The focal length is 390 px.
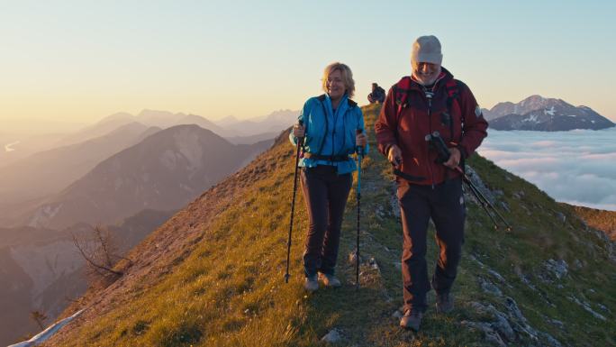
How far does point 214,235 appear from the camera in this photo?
16781 mm

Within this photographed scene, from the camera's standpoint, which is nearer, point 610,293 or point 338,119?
point 338,119

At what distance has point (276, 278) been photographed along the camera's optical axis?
8.88 m

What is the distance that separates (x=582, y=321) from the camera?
11.9 meters

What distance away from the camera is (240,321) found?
25.6 feet

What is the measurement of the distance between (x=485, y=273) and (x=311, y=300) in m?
6.64

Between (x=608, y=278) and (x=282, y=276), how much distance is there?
1717cm

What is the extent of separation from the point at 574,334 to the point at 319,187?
7.81m

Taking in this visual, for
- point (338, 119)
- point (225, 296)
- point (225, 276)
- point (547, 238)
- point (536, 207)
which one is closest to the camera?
point (338, 119)

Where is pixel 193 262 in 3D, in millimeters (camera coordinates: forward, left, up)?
(14266, 4176, -3242)

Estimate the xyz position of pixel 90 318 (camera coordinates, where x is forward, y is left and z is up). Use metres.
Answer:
(14.76, 8.18, -5.45)

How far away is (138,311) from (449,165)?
996 cm

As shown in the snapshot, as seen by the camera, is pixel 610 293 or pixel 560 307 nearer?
pixel 560 307

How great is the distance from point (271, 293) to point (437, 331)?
351 centimetres

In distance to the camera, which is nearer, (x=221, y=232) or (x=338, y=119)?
(x=338, y=119)

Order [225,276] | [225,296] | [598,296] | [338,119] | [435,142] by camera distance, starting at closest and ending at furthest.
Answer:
[435,142] → [338,119] → [225,296] → [225,276] → [598,296]

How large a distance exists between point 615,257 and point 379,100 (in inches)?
716

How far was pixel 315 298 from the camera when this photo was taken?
760 cm

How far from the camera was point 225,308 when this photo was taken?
8641mm

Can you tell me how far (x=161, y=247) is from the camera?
73.7ft

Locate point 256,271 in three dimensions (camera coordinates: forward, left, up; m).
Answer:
(10.20, 1.35, -2.55)

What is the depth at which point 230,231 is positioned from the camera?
1619 centimetres

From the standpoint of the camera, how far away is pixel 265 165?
28875 millimetres
